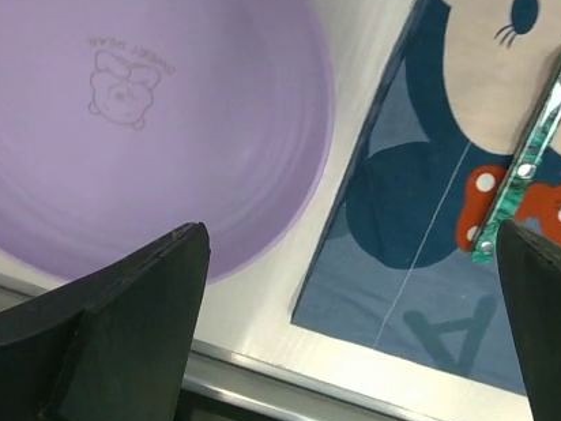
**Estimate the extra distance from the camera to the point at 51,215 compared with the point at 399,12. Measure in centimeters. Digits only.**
6.1

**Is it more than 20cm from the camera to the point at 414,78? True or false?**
true

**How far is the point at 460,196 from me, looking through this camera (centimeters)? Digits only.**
26.0

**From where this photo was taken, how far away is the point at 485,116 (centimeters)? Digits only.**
24.1

